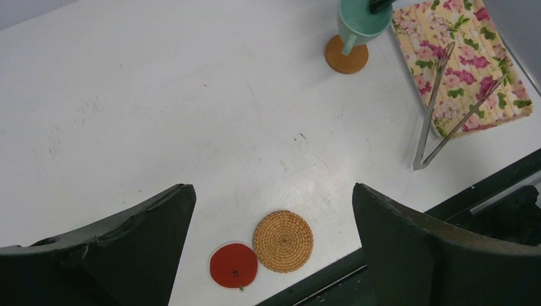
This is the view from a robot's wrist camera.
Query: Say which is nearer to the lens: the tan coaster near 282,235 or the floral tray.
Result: tan coaster
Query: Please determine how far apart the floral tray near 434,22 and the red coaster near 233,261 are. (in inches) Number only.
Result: 25.2
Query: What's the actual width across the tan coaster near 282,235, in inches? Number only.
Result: 4.2
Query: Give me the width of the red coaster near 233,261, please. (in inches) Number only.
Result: 3.3
